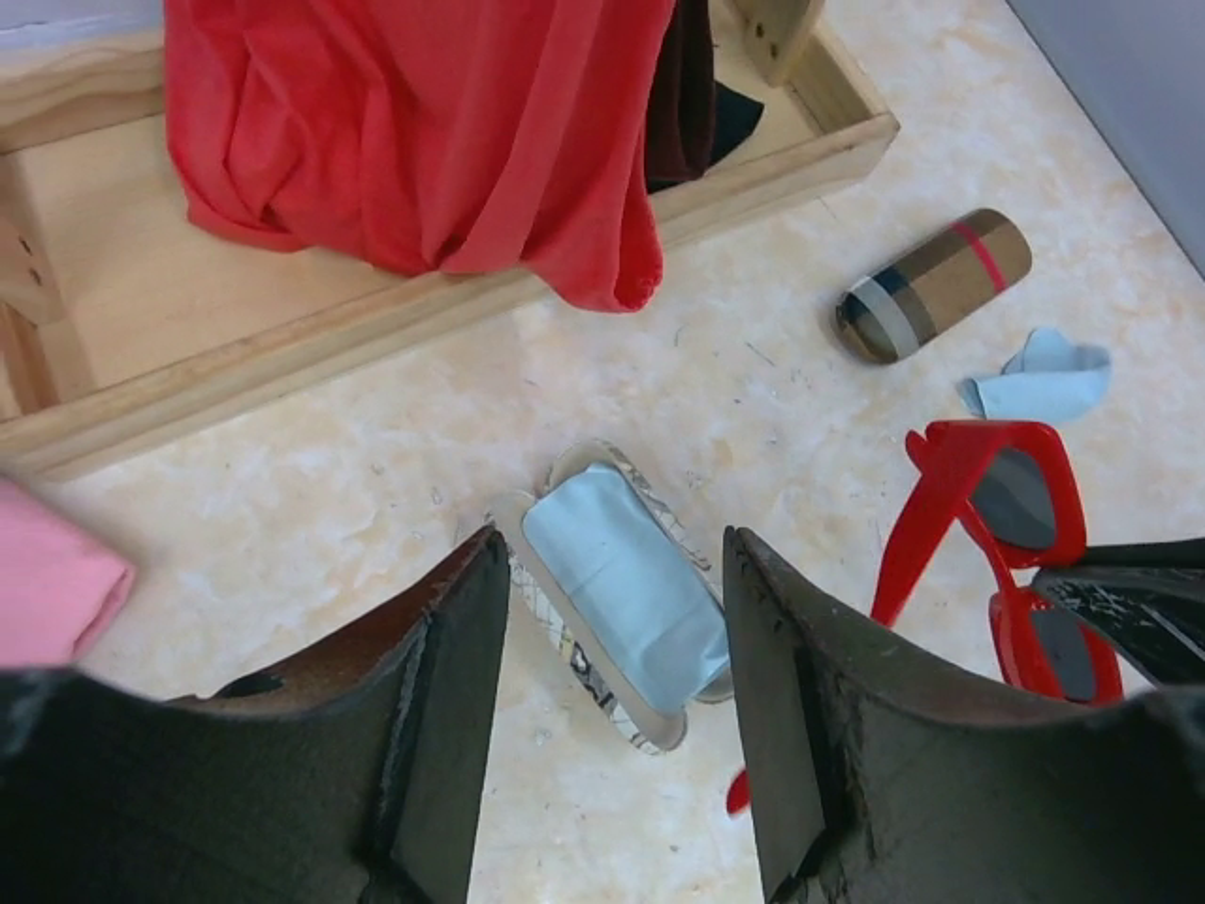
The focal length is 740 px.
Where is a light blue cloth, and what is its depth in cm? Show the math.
Position in the image: (626, 575)
Endpoints: (560, 484), (705, 686)
Size in pixels = √((705 - 560)² + (686 - 484)²) = 249 px
Physical size ≈ 13.4 cm
Depth = focal length × physical size / size in pixels = 740 × 13.4 / 249 = 39.8 cm
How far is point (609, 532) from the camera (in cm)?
41.4
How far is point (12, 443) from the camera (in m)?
0.354
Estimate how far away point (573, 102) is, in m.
0.242
